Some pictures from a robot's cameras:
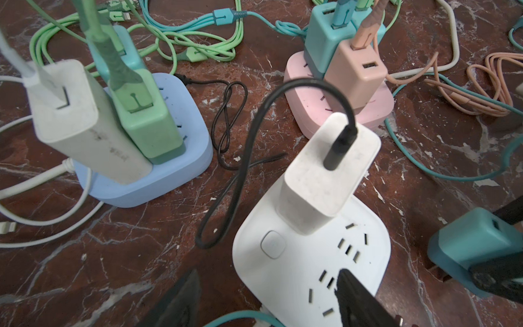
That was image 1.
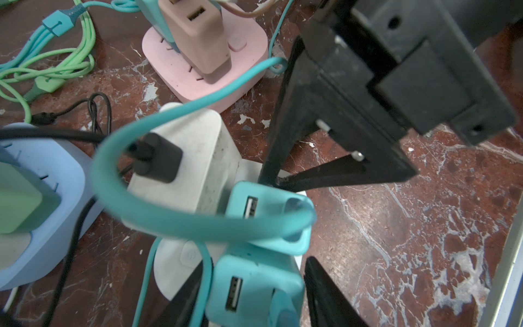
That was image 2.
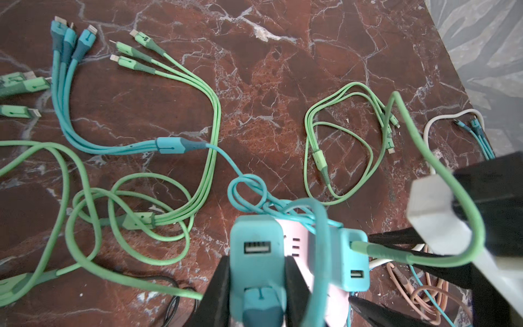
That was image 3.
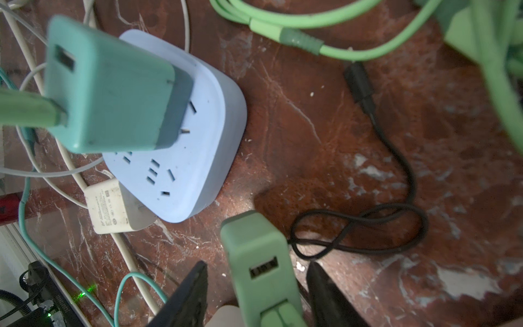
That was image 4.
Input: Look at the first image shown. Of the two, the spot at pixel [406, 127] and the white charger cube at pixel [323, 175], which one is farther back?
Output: spot at pixel [406, 127]
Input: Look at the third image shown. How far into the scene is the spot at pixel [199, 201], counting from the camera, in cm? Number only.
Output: 17.7
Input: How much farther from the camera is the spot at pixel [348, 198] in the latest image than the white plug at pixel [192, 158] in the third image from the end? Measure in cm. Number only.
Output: 2.5
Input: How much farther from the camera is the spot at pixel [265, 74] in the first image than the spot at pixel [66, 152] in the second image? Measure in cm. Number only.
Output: 9.8
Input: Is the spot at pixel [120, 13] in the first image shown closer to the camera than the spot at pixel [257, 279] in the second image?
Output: No.
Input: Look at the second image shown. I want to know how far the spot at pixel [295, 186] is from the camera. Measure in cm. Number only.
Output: 11.2
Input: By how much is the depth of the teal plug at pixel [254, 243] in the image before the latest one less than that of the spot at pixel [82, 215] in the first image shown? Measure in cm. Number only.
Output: 8.2
